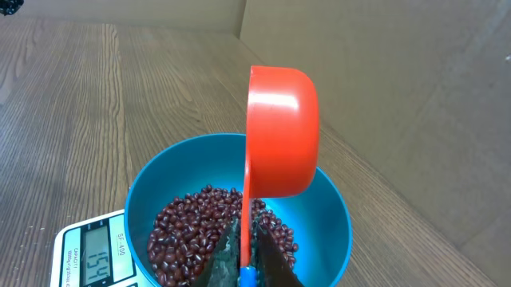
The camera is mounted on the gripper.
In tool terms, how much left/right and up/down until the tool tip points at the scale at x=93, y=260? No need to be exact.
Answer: 14 centimetres left, then 12 centimetres down
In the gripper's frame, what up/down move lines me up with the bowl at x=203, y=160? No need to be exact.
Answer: 5 centimetres down
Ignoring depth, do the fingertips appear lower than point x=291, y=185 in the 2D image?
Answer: yes
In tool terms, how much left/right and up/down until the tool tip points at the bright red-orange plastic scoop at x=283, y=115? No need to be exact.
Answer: 1 centimetre right, then 4 centimetres up
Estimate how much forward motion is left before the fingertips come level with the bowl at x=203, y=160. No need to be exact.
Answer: around 16 centimetres
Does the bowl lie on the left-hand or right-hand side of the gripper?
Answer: left
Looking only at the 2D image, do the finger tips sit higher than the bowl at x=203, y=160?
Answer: no
